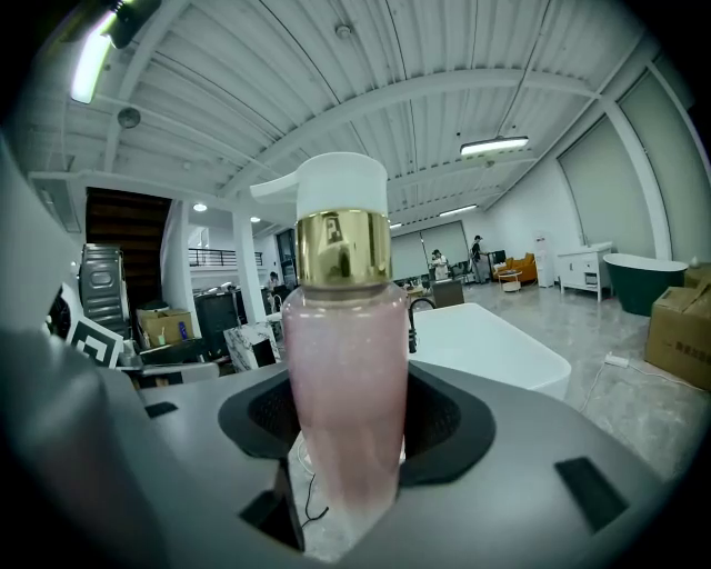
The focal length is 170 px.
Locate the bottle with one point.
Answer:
[341,379]

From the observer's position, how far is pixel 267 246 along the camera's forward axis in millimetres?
6599

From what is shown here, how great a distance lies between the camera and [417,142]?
6.777 feet

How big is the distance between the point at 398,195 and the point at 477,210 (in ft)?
10.653

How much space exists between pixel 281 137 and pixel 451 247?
5.509m

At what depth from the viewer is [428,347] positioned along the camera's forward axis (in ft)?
3.218

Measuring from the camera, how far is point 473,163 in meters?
2.457

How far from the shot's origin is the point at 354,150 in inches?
83.03

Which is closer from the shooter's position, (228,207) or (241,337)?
(241,337)

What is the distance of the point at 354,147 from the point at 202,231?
24.494 feet

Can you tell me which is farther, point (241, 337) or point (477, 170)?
point (477, 170)

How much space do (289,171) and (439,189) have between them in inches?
144.30

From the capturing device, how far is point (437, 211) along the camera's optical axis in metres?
4.813

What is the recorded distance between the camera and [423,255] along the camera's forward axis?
18.144 feet

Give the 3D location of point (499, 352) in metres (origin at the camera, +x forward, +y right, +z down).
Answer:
(0.667, 0.730, 0.364)

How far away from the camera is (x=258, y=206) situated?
2.782 meters

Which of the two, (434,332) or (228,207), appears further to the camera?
(228,207)

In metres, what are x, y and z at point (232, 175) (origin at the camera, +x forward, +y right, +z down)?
(1.882, -1.803, -1.557)
